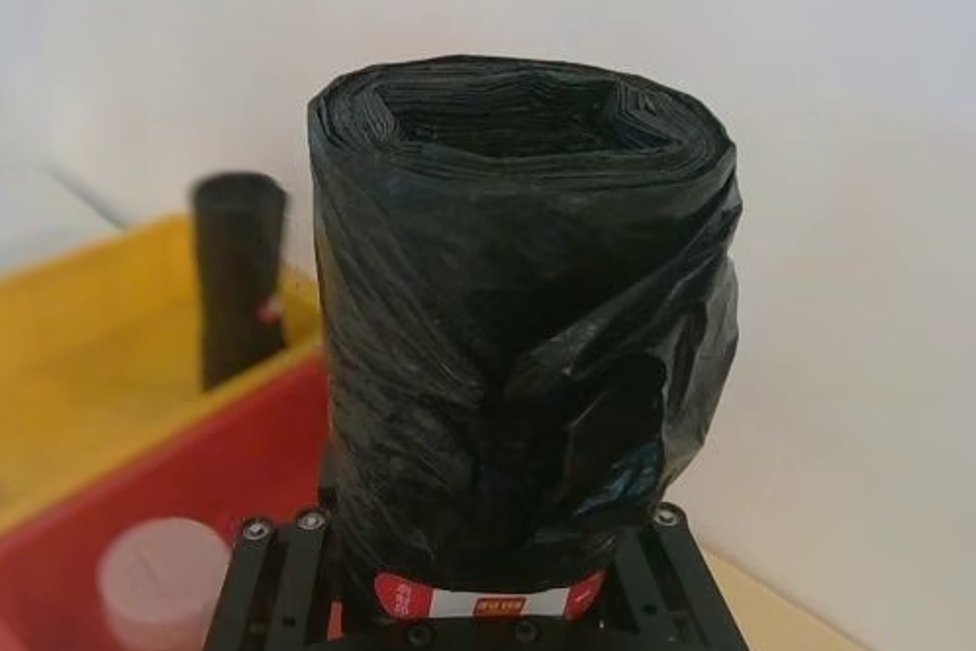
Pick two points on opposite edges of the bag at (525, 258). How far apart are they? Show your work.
Real span ≈ 7.8 cm
Edges: (525, 61), (525, 591)
Apparent span = 591 - 61 = 530 px
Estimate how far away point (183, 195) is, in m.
0.574
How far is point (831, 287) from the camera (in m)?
0.285
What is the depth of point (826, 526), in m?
0.322
